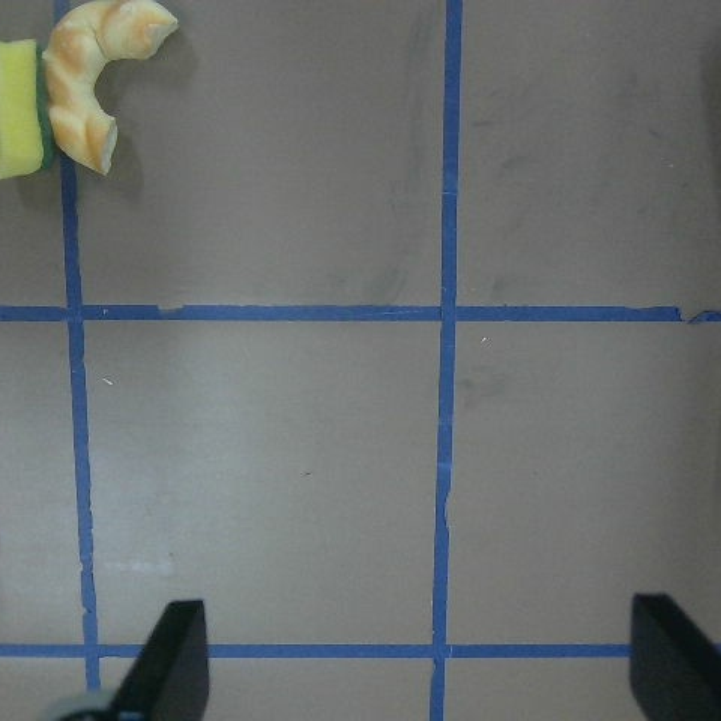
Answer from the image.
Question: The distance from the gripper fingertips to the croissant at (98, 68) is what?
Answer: Measured at the fingertips, my distance to the croissant at (98, 68) is 38.5 cm.

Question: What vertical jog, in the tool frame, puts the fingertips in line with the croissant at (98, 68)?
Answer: For the arm to point straight at the croissant at (98, 68), its up/down shift in gripper coordinates is 20.9 cm up.

